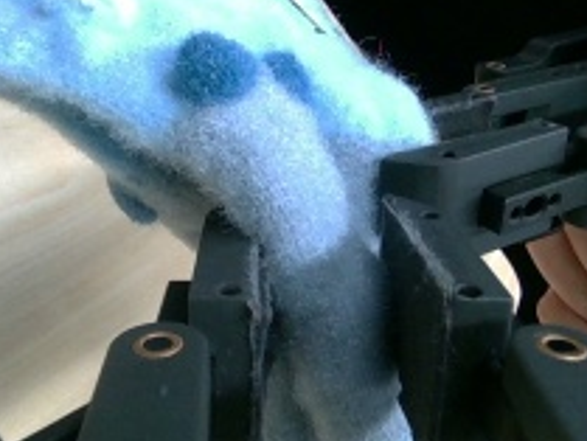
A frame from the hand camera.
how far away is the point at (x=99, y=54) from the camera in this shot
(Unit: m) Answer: Approximately 0.085 metres.
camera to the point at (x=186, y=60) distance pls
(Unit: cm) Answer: Roughly 8.9 centimetres from the viewpoint.
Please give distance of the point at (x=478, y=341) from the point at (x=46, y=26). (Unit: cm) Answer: approx 7.0 centimetres
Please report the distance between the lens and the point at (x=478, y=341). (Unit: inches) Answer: 2.8 inches, roughly.
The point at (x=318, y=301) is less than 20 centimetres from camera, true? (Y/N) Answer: Y
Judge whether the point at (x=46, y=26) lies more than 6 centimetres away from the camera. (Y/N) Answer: Y
